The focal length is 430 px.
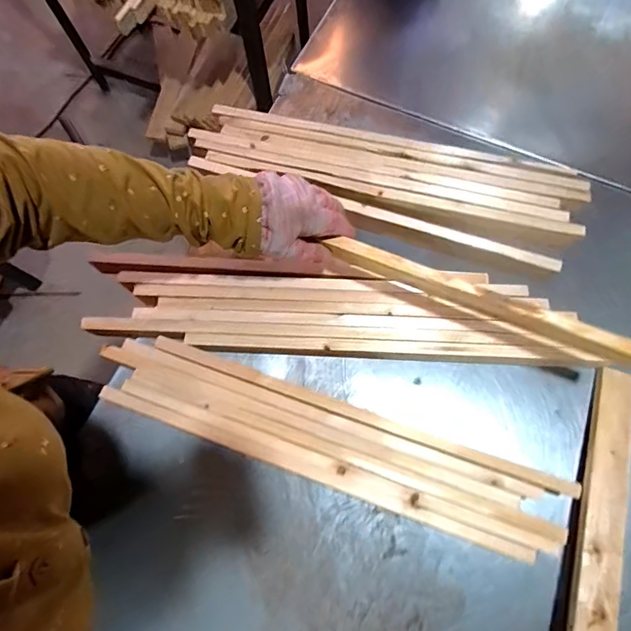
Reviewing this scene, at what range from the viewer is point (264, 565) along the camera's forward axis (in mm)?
478

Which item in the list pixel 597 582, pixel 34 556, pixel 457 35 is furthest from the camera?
pixel 457 35

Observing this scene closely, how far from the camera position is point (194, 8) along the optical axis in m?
1.028

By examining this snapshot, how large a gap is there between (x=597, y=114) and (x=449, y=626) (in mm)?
801

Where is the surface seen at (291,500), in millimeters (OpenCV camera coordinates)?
(-28, 213, 492)

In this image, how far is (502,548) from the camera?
43.6 centimetres

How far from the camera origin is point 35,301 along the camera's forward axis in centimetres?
139.9

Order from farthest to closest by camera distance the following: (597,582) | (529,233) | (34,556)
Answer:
1. (529,233)
2. (597,582)
3. (34,556)

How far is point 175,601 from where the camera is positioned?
0.471 meters

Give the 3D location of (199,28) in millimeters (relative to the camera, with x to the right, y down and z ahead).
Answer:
(-281, -696, 1047)

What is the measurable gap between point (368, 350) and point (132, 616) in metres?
0.388

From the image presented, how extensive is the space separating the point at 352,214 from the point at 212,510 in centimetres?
39.2

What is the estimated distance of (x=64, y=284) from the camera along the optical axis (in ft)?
4.638

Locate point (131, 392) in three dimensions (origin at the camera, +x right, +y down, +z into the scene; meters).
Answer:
(-0.213, 0.090, 0.500)

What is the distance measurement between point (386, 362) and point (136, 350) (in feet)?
0.989

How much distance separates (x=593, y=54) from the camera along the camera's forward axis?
0.685 metres

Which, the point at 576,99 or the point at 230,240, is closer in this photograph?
the point at 230,240

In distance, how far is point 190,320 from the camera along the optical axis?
522 mm

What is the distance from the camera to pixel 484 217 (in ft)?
1.791

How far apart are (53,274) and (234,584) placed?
4.202ft

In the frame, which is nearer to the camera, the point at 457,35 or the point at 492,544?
the point at 492,544

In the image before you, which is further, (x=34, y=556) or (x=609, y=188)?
(x=609, y=188)

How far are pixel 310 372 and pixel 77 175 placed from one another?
1.050 feet
